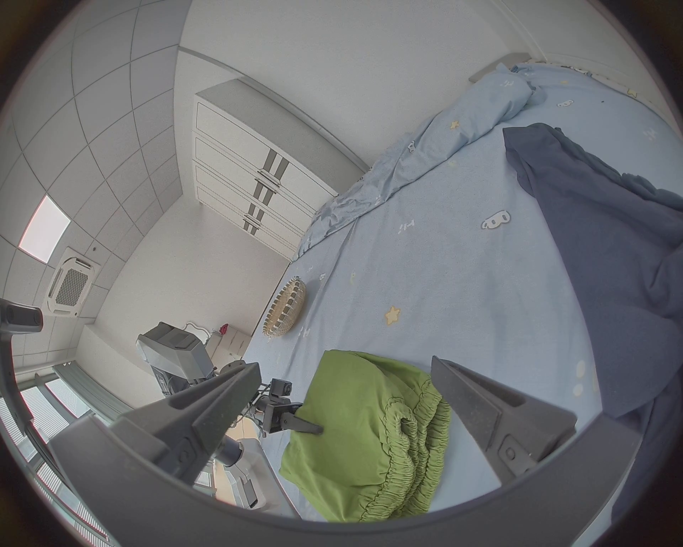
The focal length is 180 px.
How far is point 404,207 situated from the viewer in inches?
20.20

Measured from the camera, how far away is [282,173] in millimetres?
1383

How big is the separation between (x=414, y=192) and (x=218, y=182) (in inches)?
83.08

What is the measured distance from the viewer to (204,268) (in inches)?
117.67

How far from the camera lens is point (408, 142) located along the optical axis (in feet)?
1.912

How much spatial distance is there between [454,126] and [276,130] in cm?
135.8

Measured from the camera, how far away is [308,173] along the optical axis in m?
1.318

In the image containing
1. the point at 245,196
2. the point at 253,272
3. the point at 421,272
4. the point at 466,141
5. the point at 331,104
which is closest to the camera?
the point at 421,272

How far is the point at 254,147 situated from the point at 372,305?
1561 millimetres

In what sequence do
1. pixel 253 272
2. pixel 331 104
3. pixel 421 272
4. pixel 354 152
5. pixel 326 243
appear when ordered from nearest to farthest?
pixel 421 272 → pixel 326 243 → pixel 331 104 → pixel 354 152 → pixel 253 272

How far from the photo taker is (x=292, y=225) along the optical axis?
1.966 m

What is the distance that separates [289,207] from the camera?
1.728m

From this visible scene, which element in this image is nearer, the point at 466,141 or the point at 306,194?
the point at 466,141

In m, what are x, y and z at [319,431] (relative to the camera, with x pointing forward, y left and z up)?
(0.227, 0.032, -0.238)

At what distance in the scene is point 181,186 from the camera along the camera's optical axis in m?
2.763

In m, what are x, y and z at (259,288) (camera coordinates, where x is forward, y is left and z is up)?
(3.349, 1.556, -0.275)

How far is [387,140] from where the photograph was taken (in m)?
1.330

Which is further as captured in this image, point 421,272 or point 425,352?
point 421,272

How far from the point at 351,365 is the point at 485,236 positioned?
29.4cm

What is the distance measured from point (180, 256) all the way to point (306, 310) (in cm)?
364.9

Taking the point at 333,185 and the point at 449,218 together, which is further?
the point at 333,185

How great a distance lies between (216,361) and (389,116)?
4.112 metres

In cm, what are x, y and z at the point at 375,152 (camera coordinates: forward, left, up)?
(147.1, -31.2, 109.6)
